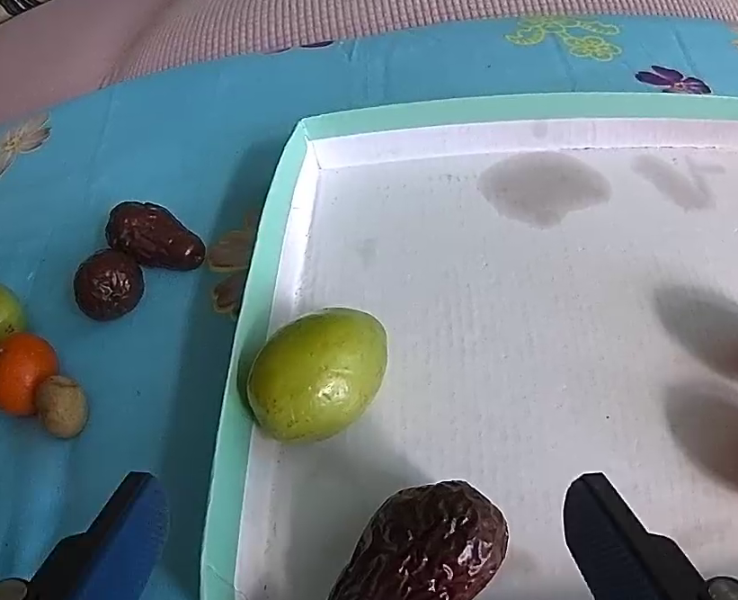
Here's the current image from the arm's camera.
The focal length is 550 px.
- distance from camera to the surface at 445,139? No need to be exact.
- around 26 centimeters
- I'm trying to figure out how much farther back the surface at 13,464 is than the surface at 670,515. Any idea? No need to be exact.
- around 5 centimeters
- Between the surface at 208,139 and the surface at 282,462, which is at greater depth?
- the surface at 208,139
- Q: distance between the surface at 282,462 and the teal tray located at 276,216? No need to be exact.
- around 10 centimeters
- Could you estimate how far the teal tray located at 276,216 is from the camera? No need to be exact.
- around 22 centimeters
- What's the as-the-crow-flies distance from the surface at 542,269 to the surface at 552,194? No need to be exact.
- around 4 centimeters
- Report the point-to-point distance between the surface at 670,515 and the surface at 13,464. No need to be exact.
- around 26 centimeters
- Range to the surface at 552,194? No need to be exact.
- around 24 centimeters
